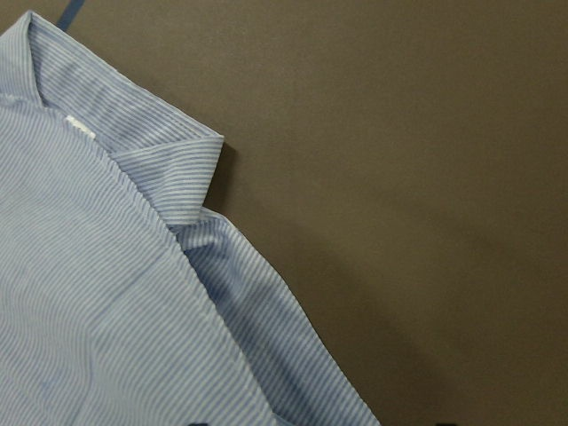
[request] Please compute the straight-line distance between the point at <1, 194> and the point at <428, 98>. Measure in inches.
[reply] ~8.9 inches
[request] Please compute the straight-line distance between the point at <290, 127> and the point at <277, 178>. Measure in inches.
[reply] ~1.0 inches
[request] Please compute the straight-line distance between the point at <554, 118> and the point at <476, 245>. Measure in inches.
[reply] ~2.4 inches
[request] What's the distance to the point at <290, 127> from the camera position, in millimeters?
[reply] ~203 millimeters
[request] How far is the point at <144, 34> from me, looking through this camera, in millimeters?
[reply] ~235 millimeters
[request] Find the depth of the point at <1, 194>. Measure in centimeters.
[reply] ~22.1 centimeters
